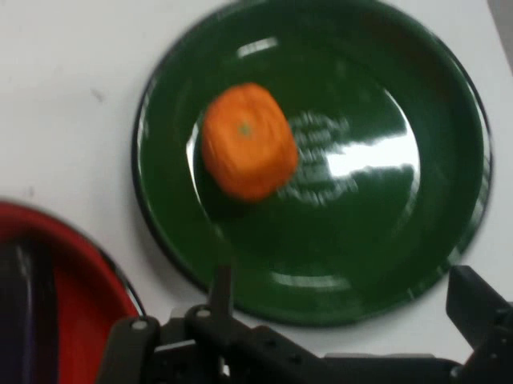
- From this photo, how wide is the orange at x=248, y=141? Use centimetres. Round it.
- ~6 centimetres.
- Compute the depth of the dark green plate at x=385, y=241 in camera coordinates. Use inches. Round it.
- ~12 inches.
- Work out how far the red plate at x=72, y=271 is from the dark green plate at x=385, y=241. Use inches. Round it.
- ~8 inches.
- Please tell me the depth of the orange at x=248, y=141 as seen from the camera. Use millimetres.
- ~285 millimetres.
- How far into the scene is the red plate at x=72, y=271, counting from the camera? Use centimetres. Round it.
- ~29 centimetres.
